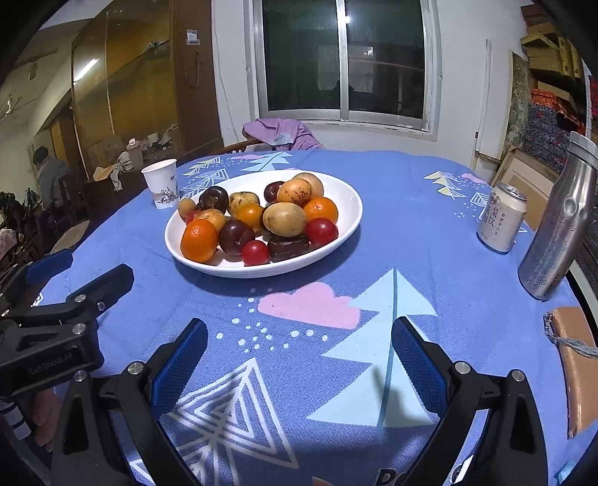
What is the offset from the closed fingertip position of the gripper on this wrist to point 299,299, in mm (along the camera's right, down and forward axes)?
(-2, 5, 83)

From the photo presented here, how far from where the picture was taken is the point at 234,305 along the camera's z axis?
21.0 centimetres

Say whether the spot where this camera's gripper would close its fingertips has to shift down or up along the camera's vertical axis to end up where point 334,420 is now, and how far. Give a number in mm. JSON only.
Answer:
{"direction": "down", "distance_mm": 75}

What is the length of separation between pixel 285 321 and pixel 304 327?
0.057ft

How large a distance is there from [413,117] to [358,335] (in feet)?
5.008

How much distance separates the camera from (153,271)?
24.7cm

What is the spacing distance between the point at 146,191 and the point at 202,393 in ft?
1.694

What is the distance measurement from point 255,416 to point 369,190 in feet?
1.231

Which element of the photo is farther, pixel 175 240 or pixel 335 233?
pixel 175 240

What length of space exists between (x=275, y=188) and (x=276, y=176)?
8.2 cm

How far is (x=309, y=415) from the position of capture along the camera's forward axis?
129 mm

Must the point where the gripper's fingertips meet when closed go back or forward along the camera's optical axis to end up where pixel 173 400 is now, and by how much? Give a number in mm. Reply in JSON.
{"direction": "back", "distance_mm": 64}

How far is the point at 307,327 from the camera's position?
0.616 ft

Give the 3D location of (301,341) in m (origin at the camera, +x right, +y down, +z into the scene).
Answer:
(0.001, 0.070, 0.177)

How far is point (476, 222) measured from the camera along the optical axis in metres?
0.305

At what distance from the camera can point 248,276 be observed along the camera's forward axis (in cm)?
20.5

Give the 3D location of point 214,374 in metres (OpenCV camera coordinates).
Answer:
(-0.067, 0.093, 0.154)

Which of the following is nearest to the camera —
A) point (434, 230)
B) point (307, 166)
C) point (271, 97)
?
point (434, 230)

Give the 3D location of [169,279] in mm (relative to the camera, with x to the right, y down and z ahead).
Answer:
(-152, 28, 237)

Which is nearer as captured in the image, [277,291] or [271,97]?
[277,291]

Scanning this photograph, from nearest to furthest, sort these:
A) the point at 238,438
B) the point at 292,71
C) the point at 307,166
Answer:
the point at 238,438
the point at 307,166
the point at 292,71

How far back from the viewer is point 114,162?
1117 millimetres

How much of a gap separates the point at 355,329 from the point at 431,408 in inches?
4.77

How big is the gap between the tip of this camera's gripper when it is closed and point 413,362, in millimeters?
67

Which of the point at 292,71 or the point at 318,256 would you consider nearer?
the point at 318,256

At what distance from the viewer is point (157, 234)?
0.312m

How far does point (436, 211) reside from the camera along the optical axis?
331 mm
